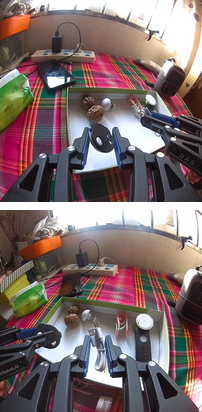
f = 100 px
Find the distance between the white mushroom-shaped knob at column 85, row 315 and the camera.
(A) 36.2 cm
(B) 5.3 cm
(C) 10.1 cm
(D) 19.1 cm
D
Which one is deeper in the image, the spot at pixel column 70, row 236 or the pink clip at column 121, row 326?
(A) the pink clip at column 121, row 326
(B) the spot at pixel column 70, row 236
B
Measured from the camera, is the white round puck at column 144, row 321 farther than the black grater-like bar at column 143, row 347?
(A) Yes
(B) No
A
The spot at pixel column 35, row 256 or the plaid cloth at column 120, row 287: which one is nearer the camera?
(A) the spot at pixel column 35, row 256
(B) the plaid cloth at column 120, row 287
B
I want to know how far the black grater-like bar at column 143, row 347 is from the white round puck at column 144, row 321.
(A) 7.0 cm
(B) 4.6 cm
B
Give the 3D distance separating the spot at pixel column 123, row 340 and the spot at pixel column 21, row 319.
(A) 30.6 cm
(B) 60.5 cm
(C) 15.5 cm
A
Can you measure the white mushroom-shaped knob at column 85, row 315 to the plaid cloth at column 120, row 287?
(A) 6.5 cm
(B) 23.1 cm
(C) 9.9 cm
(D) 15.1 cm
D
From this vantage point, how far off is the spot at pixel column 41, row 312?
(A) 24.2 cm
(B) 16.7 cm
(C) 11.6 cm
A
